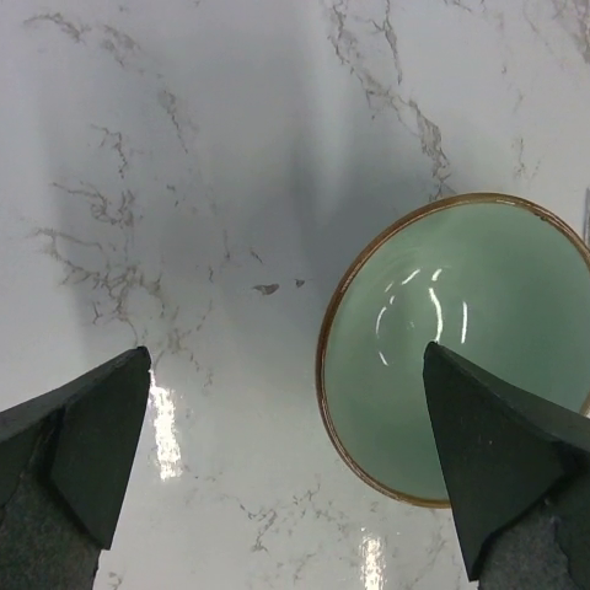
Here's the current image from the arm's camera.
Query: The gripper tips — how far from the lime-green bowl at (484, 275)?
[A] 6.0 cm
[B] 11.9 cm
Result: B
